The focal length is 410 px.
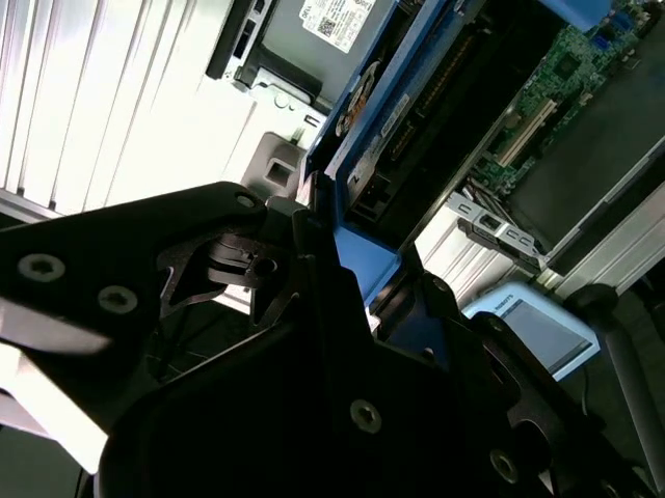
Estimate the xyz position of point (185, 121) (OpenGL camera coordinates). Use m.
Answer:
(-0.172, 0.147, -0.482)

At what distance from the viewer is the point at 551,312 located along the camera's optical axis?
59.2cm

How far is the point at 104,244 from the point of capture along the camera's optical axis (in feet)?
0.25

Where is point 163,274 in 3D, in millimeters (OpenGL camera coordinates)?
(-36, -6, -89)

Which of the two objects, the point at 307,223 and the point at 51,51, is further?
the point at 51,51

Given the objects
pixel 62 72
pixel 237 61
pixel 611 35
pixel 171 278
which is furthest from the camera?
pixel 62 72

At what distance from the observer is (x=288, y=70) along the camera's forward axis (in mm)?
302

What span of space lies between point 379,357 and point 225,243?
4.7 cm

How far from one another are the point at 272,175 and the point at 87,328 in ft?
1.39

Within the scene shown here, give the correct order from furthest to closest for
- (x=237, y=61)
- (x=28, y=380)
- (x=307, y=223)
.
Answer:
(x=237, y=61) > (x=307, y=223) > (x=28, y=380)

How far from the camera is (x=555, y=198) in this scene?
1.380ft

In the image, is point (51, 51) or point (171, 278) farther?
point (51, 51)

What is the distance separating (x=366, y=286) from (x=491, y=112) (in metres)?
0.07

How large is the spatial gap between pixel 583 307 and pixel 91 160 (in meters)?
0.71

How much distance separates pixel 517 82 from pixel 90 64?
48.7 centimetres

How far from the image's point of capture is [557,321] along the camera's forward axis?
60.0 centimetres

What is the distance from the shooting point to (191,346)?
1720mm

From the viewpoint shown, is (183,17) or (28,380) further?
(183,17)

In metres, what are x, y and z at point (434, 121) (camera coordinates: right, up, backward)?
(0.031, 0.038, -0.123)

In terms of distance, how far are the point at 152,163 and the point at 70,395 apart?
0.50 metres

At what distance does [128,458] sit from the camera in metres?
0.05

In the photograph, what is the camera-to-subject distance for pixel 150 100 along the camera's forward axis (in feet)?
1.54

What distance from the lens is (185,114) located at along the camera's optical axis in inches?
18.81
